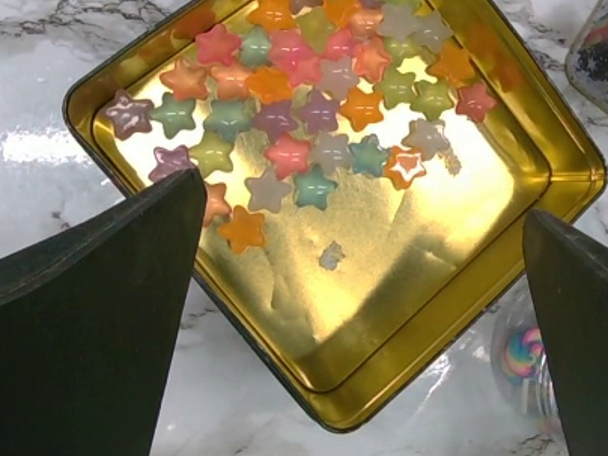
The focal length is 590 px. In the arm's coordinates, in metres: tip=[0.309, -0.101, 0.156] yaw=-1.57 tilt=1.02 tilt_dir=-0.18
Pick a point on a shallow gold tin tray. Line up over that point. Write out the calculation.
Shallow gold tin tray: at (345, 333)
Where the gripper would land: (288, 225)
Error right in the picture ≈ 0.028 m
Error up in the picture ≈ -0.051 m
Picture right, in the arm's axes = (cos(yaw), sin(yaw)) = (cos(-1.57), sin(-1.57)) = (0.001, -1.000)
Picture up, in the arm's axes = (-sin(yaw), cos(yaw)) = (1.000, 0.001)
Move = error right × picture right + error up × picture up = 0.028 × (0.001, -1.000) + (-0.051) × (1.000, 0.001) = (-0.051, -0.028) m
Target = tip + move = (0.309, -0.101) + (-0.051, -0.028) = (0.258, -0.129) m
Length of the move = √((-0.051)² + (-0.028)²) = 0.058 m
Lined up before the move (within 0.02 m)? 0.058 ≥ 0.02, so no
